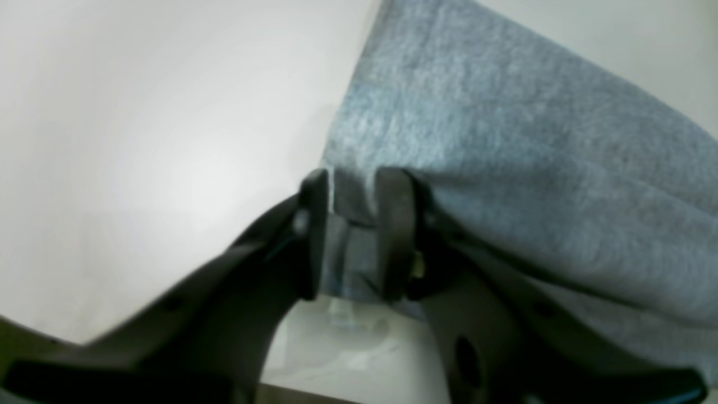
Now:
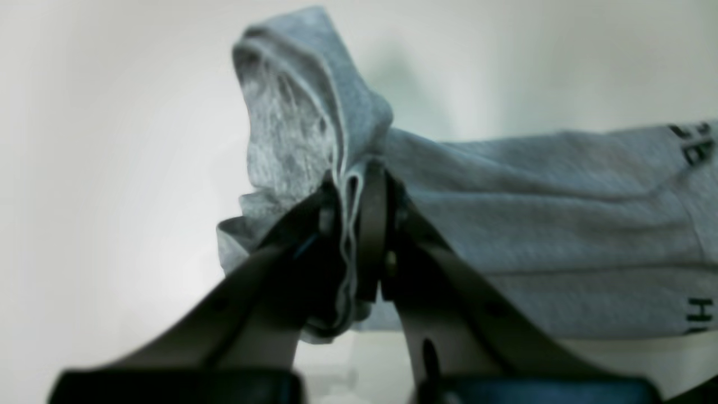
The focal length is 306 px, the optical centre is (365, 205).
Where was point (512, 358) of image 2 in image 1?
on the gripper
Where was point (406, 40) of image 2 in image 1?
out of view
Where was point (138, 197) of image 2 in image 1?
[188, 17]
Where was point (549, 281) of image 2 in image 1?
[689, 278]
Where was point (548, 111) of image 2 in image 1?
out of view
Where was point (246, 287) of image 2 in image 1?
on the gripper
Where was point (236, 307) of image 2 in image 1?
on the gripper
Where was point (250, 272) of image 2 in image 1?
on the gripper
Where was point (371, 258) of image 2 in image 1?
on the gripper
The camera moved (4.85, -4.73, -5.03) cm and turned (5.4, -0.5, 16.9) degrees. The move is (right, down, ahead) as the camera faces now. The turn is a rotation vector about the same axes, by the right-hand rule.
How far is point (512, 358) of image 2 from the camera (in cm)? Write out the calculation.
Match in image 1: it moves with the camera, so can't triangulate
Depth by eye ≈ 5.0 cm
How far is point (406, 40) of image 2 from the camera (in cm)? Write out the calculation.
Match in image 1: out of view, so can't triangulate
Depth by eye ≈ 22.6 cm
